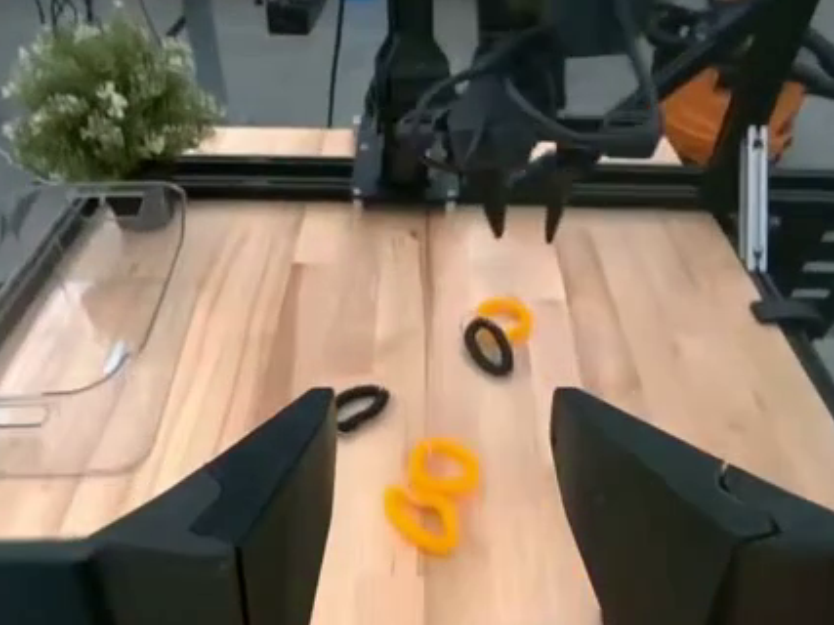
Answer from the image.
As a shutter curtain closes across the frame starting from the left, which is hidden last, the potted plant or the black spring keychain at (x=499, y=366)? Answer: the black spring keychain
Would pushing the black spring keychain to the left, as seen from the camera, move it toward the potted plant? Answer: yes
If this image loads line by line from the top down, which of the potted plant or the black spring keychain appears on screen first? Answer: the potted plant
